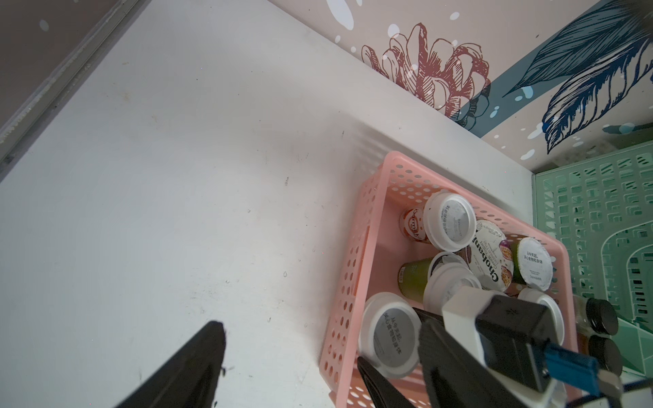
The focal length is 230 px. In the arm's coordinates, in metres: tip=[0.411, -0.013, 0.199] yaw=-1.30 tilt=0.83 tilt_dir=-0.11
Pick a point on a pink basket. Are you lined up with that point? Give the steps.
Pink basket: at (400, 187)
Going straight down, the gripper lands at: (262, 292)
Gap right in the picture ~ 0.180 m
Gap up in the picture ~ 0.129 m
Picture right, in the arm's axes = (cos(yaw), sin(yaw)) = (cos(-1.30), sin(-1.30)) = (0.267, -0.964)
Picture up, in the arm's axes = (-sin(yaw), cos(yaw)) = (0.964, 0.267)
Move = gap right * picture right + gap up * picture up = 0.180 * (0.267, -0.964) + 0.129 * (0.964, 0.267) = (0.172, -0.139) m
New position = tip + move = (0.411, -0.013) + (0.172, -0.139) = (0.583, -0.152) m
Length of the move = sqrt(0.172**2 + (-0.139)**2) = 0.221 m
Lined up (within 0.02 m)? 0.221 >= 0.02, so no
